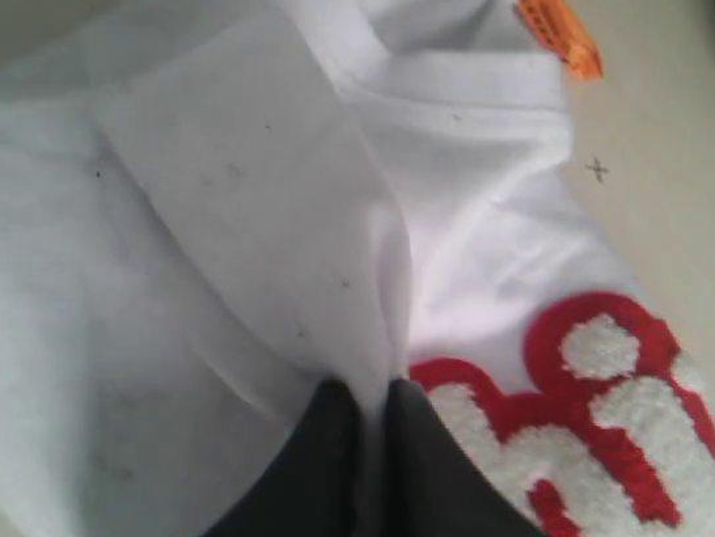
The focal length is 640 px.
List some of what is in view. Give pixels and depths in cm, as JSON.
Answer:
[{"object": "red-outlined lettering", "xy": [604, 445], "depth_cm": 18.0}]

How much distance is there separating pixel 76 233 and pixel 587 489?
0.15m

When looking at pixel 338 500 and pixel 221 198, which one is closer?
pixel 338 500

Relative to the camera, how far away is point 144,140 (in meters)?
0.18

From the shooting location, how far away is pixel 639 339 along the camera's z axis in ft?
0.64

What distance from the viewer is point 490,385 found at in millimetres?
194

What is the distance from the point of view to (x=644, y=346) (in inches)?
7.61

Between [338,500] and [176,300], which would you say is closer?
[338,500]

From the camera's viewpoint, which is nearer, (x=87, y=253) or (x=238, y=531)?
(x=238, y=531)

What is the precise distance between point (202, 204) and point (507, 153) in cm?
9.9

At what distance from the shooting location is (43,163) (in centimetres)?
18.2

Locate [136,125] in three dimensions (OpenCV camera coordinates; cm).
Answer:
(-6.1, -4.0, 18.0)

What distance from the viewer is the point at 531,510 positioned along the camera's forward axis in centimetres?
17.4

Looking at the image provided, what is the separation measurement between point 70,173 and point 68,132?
12 mm

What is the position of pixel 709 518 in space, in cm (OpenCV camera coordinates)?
(9.4, 6.6, 17.4)

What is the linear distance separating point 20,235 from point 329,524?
0.453 ft

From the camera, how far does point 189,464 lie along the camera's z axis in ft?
0.53

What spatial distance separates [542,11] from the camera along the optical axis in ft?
0.82
